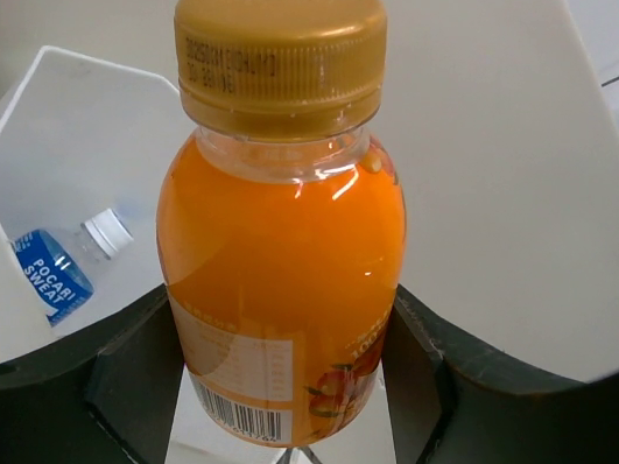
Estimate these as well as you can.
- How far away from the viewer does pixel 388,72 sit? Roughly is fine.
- 462 mm
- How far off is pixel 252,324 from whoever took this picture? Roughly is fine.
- 91 mm
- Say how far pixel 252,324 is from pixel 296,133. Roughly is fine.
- 39 mm
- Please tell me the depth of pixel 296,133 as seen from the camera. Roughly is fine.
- 77 mm
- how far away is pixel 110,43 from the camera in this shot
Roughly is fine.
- 488 mm
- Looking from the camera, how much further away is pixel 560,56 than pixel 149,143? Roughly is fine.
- 125 mm
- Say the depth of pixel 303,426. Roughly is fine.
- 116 mm
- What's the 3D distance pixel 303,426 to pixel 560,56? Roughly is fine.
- 447 mm
